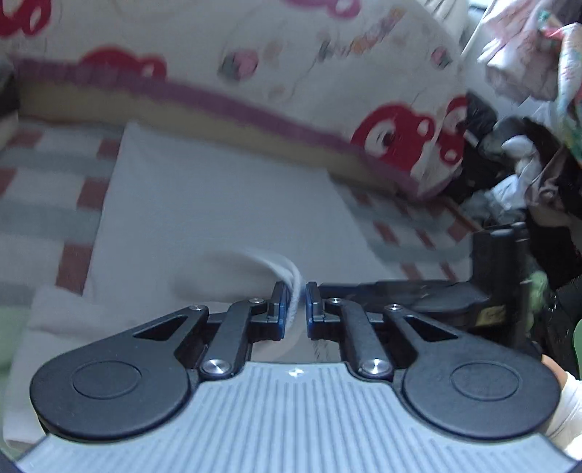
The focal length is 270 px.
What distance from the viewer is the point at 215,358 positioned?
0.210ft

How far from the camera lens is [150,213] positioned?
0.333 metres

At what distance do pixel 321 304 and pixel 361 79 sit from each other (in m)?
0.601

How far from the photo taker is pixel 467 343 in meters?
0.063

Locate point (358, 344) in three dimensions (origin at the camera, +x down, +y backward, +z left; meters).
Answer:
(0.034, -0.071, -0.019)

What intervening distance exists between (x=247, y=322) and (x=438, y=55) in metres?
0.824

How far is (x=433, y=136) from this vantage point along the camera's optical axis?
2.230ft

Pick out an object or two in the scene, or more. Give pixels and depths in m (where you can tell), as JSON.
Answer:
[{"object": "striped sheet", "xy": [40, 204]}, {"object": "white garment", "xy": [218, 204], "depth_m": 0.420}, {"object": "bear-printed blanket", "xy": [255, 55], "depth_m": 0.453}]

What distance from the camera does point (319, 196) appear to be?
61.3 centimetres

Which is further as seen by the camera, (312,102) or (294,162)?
(294,162)

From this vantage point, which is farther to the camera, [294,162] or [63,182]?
[294,162]

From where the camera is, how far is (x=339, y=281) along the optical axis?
0.414m

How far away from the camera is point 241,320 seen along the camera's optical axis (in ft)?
0.286

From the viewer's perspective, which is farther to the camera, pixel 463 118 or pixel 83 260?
pixel 463 118

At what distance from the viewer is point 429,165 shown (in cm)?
77.0

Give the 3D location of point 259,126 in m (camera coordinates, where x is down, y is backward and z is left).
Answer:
(-0.214, -0.564, 0.072)

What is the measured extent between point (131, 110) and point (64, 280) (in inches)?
14.65

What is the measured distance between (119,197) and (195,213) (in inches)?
4.53
